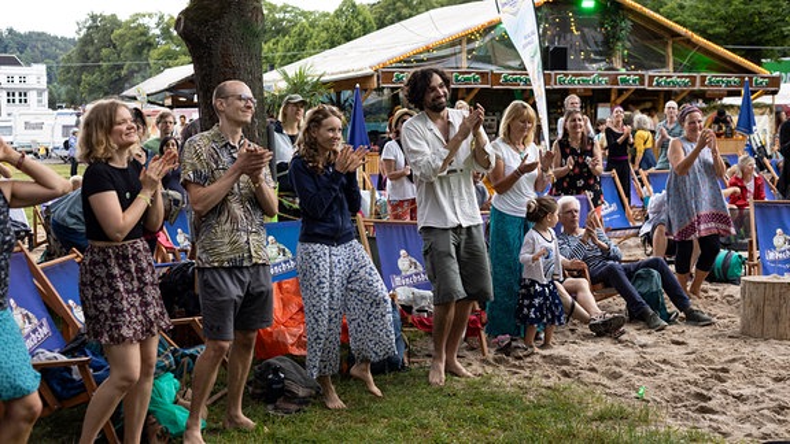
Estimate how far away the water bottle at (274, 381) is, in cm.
539.5
